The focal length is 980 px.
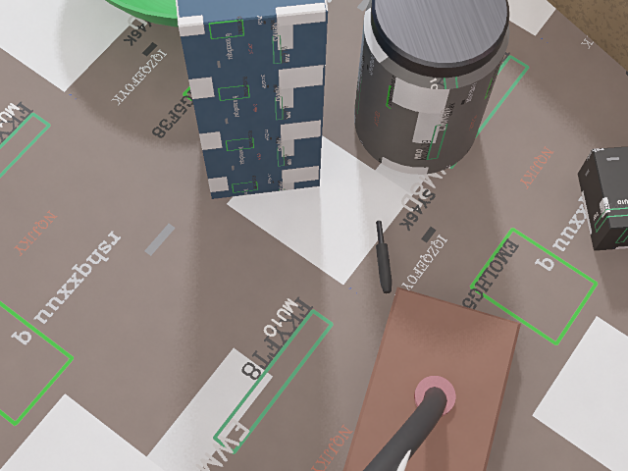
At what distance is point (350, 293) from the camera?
2.149 feet

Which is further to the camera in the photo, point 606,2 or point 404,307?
point 606,2

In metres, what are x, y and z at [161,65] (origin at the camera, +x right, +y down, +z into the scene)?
(-0.112, -0.125, 0.721)

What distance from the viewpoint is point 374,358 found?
0.638m

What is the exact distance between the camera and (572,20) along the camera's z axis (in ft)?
2.425

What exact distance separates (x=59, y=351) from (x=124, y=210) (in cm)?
10.6

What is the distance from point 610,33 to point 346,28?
0.635 ft

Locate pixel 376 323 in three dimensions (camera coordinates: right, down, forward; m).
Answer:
(0.041, 0.058, 0.647)

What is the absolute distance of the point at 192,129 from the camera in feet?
2.301

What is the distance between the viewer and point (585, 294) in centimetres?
65.7

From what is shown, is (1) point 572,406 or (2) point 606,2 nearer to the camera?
(1) point 572,406

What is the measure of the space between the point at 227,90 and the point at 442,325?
7.90 inches

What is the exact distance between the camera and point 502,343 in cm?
61.5

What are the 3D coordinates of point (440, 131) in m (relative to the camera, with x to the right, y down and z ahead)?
(0.081, -0.066, 0.628)

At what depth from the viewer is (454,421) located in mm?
595

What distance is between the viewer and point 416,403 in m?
0.596

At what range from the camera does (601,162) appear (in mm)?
652

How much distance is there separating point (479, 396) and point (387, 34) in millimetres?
226

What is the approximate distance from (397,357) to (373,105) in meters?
0.162

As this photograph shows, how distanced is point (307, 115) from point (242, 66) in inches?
2.79
